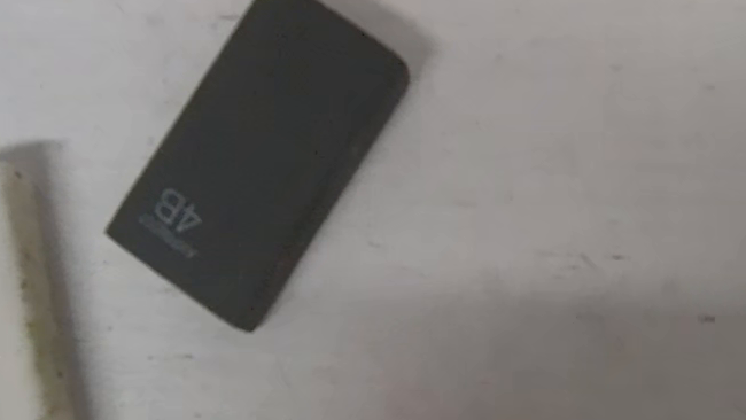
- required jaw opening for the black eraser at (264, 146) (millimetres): 26
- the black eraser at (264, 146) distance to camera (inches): 4.5
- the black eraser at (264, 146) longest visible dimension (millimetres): 45
